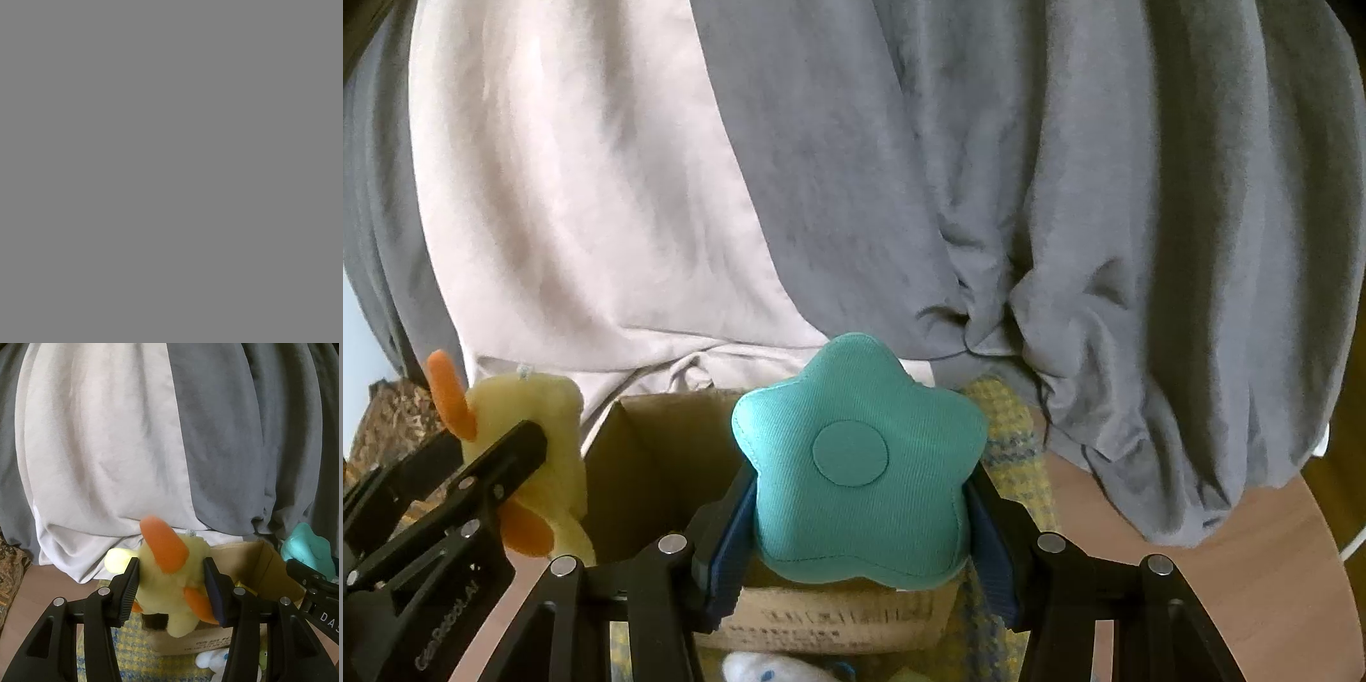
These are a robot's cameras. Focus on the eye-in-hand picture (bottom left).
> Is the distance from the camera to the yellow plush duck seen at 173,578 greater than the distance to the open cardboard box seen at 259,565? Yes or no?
no
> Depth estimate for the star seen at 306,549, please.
11.4 cm
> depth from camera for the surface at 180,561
9.6 cm
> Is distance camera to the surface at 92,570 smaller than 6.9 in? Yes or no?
no
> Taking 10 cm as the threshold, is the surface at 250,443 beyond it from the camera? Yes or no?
yes
